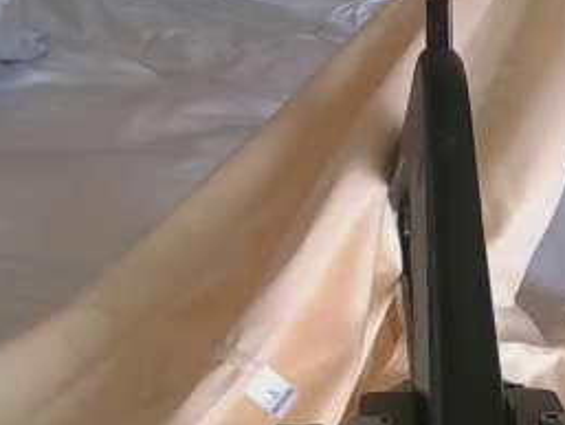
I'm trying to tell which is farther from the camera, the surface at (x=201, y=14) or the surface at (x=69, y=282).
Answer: The surface at (x=201, y=14) is further away.
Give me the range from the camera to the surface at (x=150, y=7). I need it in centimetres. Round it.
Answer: Close to 147 cm.
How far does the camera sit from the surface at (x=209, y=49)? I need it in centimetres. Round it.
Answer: Depth: 127 cm.
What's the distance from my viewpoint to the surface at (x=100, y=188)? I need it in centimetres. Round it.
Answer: Depth: 79 cm.
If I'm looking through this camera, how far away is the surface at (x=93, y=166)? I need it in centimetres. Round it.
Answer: Close to 83 cm.
